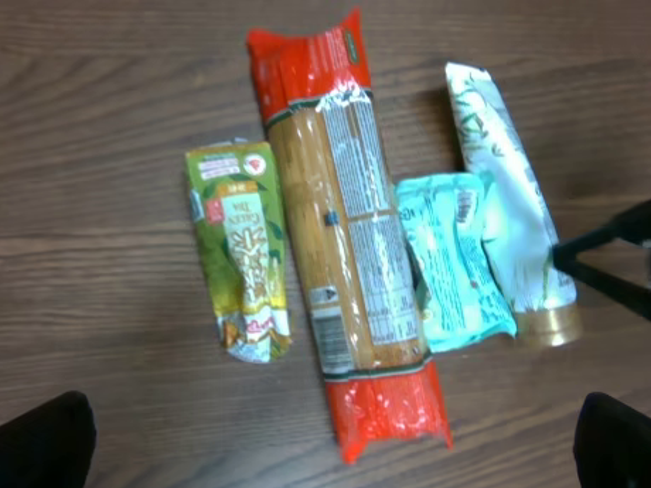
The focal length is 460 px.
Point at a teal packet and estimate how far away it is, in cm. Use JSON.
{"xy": [440, 198], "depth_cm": 32.8}
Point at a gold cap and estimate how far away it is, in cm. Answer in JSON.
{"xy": [549, 327], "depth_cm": 32.1}
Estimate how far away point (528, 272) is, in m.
0.32
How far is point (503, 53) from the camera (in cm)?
37.5
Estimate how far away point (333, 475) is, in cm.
33.2
